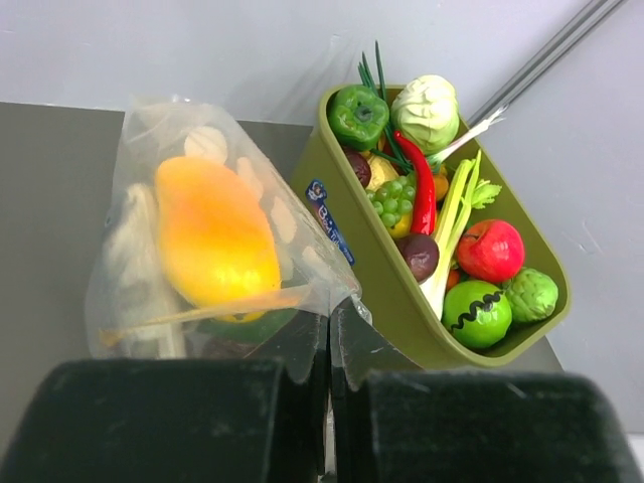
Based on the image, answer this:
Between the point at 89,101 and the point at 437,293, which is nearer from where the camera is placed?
the point at 437,293

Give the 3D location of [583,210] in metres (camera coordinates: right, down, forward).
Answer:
(0.460, -0.056, 0.700)

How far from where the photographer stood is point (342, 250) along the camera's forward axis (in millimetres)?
490

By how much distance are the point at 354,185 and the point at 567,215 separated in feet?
1.672

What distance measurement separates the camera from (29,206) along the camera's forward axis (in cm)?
42.5

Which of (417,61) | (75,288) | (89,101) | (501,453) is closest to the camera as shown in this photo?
(501,453)

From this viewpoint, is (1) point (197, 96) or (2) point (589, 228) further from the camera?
(2) point (589, 228)

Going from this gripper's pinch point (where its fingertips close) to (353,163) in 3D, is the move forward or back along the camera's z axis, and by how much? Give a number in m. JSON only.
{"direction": "forward", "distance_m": 0.326}

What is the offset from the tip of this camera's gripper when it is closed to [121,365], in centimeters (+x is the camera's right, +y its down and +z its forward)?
(-1.9, -0.8, -11.6)

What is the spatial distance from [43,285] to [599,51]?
875mm

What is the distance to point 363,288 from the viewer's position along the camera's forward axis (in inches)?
18.74

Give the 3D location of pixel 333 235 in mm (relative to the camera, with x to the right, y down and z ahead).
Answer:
(8, -8, 499)

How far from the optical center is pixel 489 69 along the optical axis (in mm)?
725

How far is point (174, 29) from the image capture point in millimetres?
462

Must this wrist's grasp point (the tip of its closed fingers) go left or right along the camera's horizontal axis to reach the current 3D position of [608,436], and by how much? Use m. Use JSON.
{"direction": "right", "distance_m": 0.021}

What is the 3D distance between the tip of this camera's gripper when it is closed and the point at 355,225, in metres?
0.307

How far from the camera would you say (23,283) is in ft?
1.275

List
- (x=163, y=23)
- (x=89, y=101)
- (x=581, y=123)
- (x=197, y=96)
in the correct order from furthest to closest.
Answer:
(x=581, y=123) → (x=197, y=96) → (x=89, y=101) → (x=163, y=23)

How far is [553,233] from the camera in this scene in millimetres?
745

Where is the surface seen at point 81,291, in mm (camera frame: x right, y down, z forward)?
(-258, 52, 409)

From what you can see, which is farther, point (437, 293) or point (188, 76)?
point (188, 76)

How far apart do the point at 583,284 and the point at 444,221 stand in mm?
383

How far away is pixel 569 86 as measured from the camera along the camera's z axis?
0.702m

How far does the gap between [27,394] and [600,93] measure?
0.890 m

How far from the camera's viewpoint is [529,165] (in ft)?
2.540

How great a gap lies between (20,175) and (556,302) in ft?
2.186

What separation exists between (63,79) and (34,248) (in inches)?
8.37
